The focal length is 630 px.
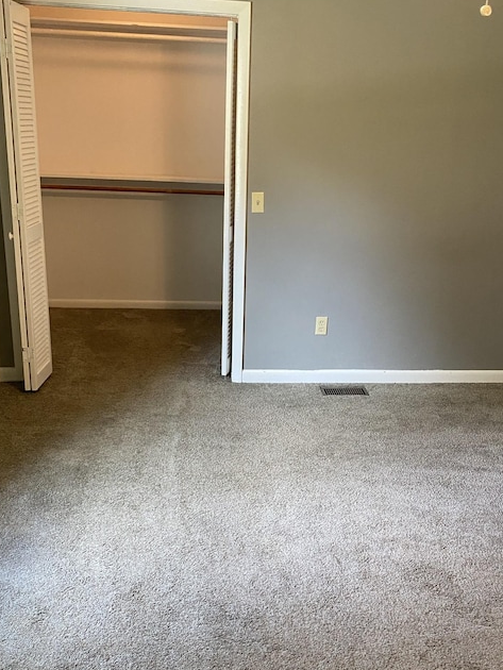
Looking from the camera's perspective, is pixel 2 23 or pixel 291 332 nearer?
pixel 2 23

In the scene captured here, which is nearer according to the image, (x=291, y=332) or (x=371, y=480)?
(x=371, y=480)

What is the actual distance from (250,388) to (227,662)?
2.12 metres

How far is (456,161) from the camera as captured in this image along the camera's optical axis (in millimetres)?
3651

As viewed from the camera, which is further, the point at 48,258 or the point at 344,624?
the point at 48,258

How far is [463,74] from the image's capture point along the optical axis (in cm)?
353

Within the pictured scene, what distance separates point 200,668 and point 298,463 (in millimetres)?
1299

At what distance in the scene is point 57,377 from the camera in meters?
3.98

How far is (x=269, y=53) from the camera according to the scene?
344 centimetres

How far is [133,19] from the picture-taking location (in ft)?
15.7

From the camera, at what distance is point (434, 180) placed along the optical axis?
12.0 feet

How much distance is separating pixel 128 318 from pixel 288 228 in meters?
2.02

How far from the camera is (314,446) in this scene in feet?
10.4

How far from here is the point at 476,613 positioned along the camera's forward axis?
2049 mm

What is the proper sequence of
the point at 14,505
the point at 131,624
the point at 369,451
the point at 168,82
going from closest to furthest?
1. the point at 131,624
2. the point at 14,505
3. the point at 369,451
4. the point at 168,82

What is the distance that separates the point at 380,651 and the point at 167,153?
4247mm

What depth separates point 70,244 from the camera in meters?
5.36

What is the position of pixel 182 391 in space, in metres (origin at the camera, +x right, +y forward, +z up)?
(-0.41, 3.78, -0.34)

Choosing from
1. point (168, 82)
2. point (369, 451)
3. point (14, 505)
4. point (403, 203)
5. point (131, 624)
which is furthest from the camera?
point (168, 82)

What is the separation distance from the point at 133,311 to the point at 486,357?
293 centimetres

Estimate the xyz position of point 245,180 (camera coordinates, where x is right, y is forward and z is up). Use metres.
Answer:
(-0.03, 3.60, 0.88)

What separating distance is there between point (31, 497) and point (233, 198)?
196cm

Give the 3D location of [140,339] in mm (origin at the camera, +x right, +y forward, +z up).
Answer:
(-822, 4700, -37)
